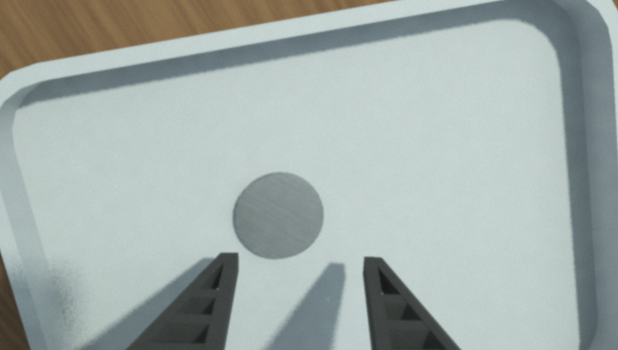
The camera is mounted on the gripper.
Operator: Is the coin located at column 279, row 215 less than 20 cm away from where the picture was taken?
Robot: Yes.
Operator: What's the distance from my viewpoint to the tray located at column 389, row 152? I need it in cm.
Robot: Looks like 14.5 cm.
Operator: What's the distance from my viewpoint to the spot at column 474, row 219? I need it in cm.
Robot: Close to 15.1 cm.
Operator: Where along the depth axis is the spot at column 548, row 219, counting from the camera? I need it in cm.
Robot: I'd estimate 15.3 cm.
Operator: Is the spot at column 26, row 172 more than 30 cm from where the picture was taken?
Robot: No.
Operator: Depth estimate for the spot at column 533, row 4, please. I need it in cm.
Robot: Its depth is about 14.0 cm.
